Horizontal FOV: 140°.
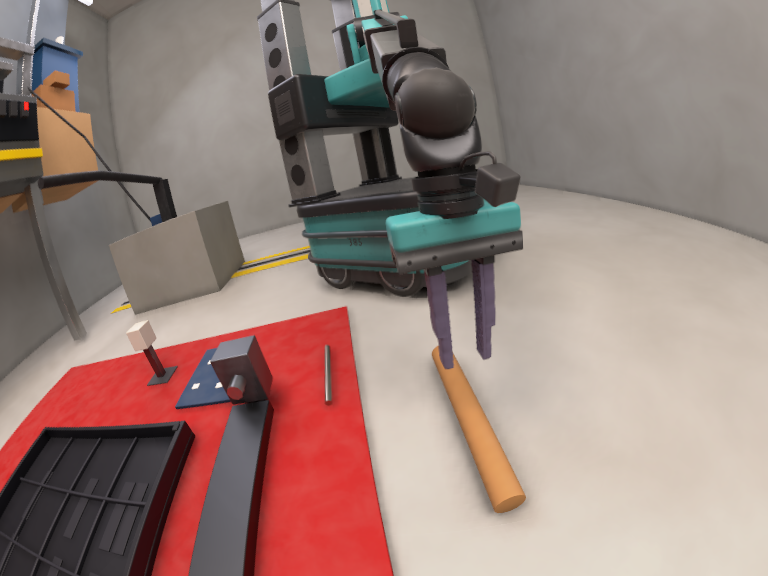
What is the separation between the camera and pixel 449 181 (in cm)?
25.1

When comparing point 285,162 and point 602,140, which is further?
point 602,140

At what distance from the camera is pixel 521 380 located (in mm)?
443

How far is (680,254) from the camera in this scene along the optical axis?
2.284ft

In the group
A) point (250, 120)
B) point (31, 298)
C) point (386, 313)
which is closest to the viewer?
point (386, 313)

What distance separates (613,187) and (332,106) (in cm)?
172.5

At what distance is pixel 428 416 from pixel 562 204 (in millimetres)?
1640

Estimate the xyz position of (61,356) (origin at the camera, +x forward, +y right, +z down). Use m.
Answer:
(0.845, -1.438, 0.306)

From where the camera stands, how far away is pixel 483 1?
192.7 centimetres

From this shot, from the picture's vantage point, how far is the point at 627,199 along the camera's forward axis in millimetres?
1425

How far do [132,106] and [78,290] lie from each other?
5.775ft

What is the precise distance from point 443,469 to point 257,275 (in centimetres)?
117.5

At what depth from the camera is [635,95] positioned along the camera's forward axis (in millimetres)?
1079

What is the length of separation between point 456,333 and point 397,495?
358 mm

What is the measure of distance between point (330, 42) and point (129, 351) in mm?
2666

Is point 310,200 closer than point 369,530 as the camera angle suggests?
No

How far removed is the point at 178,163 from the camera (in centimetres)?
221.4

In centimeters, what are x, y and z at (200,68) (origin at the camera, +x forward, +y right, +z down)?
(194.2, -160.4, -191.9)

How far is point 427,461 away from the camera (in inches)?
13.67

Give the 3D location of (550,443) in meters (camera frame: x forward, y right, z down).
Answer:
(0.323, 0.209, 0.195)

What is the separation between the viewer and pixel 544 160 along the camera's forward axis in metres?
2.129

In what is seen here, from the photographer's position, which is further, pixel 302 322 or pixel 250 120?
pixel 250 120

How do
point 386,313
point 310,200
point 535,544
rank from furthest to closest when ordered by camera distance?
point 310,200, point 386,313, point 535,544
